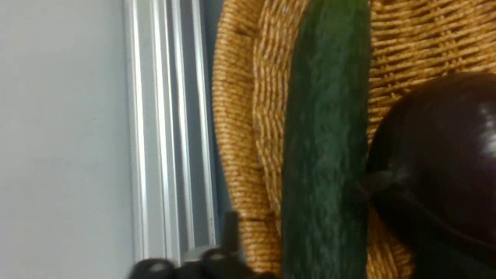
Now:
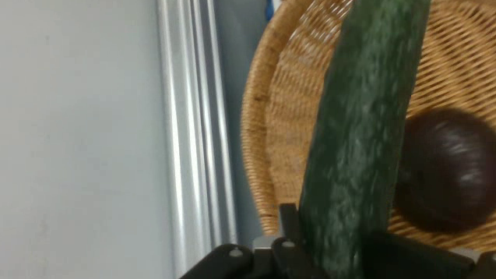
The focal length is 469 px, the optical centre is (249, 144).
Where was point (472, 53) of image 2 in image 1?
out of view
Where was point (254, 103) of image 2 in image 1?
[234, 38]
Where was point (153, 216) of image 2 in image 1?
[105, 190]
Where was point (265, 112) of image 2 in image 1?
[251, 55]
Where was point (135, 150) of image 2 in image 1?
[83, 104]
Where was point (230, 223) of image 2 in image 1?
[205, 201]
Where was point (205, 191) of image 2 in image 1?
[174, 160]
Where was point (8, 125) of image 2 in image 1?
out of view
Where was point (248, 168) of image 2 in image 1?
[220, 142]
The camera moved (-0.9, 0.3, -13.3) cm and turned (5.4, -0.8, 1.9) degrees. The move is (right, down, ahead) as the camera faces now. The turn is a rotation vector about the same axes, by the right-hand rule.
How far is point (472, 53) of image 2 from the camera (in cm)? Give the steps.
Same point in image 1: out of view, so can't triangulate
Estimated depth ≈ 34.4 cm
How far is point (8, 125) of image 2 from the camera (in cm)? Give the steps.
Same point in image 1: out of view, so can't triangulate
Estimated depth ≈ 47.3 cm
